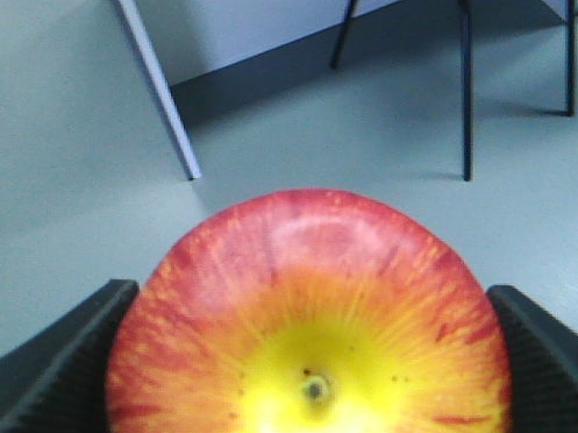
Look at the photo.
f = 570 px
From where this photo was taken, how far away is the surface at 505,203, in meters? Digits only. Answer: 1.23
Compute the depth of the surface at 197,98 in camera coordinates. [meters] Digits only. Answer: 1.48
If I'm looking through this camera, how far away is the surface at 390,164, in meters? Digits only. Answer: 1.30
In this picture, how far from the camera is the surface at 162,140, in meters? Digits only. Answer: 1.44
